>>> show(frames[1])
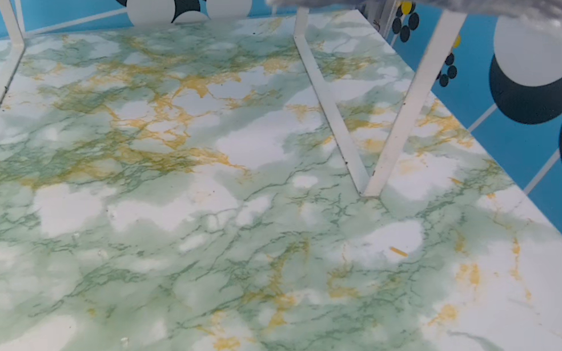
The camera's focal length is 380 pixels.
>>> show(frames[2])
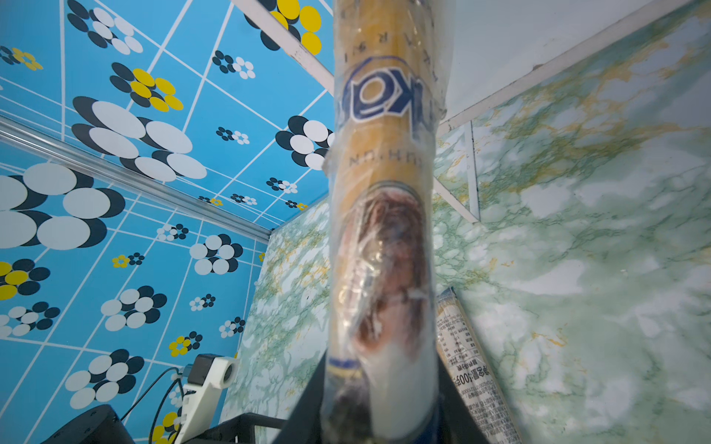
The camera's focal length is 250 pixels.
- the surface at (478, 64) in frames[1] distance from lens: 39.6 cm
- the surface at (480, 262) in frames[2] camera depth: 30.4 cm
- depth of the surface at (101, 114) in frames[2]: 54.8 cm
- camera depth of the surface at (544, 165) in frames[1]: 34.8 cm
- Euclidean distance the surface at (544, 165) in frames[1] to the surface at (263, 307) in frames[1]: 26.3 cm
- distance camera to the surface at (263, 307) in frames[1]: 21.1 cm
